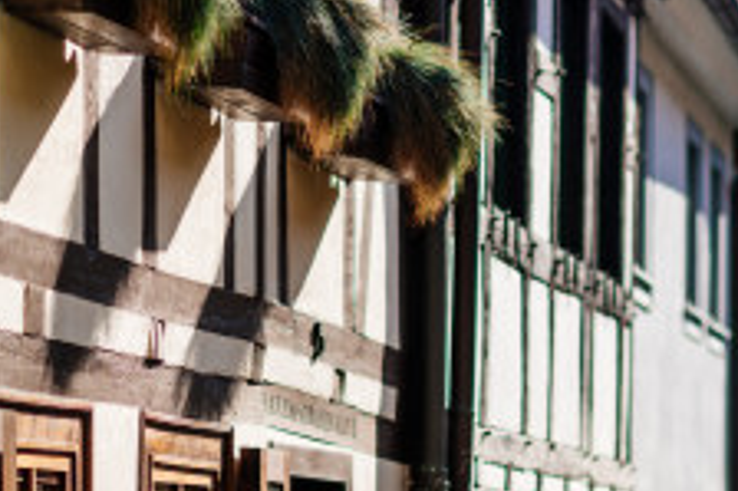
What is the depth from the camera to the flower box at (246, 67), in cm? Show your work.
Edge pixels: (246, 23), (246, 119)
True span parallel to the image plane ≈ 27.7 cm
Span in pixels = 119 - 23 = 96 px
Focal length ≈ 3130 px
Depth = focal length · true span / span in pixels = 3130 · 27.7 / 96 = 903.1 cm
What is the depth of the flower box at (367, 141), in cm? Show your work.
Edge pixels: (373, 101), (373, 181)
True span parallel to the image plane ≈ 27.1 cm
Span in pixels = 181 - 101 = 80 px
Depth = focal length · true span / span in pixels = 3130 · 27.1 / 80 = 1060.3 cm
